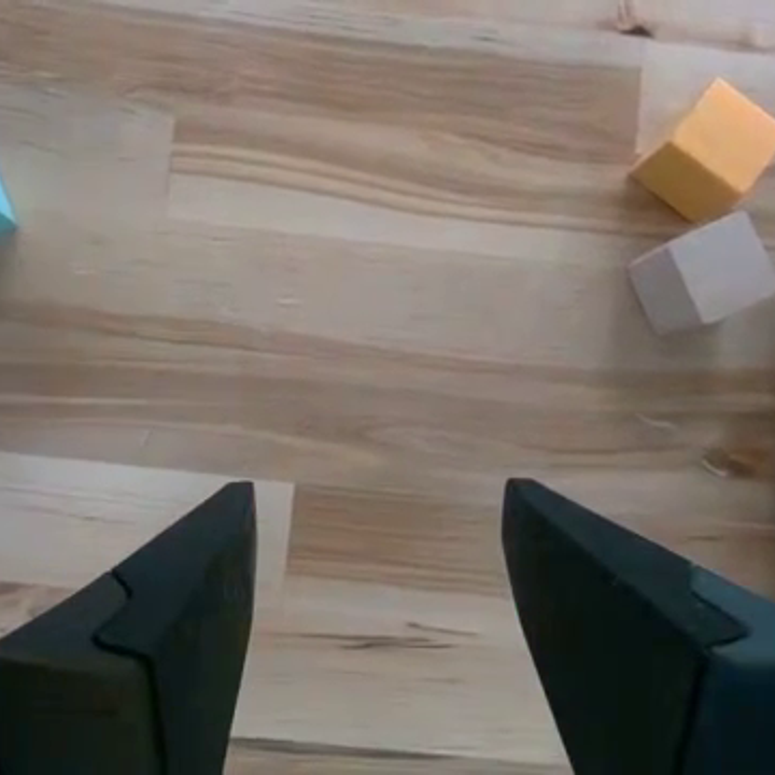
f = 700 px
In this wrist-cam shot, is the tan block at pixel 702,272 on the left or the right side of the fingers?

right

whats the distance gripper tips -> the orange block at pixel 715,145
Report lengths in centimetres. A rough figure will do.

20

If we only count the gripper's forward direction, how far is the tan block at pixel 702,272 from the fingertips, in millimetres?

130

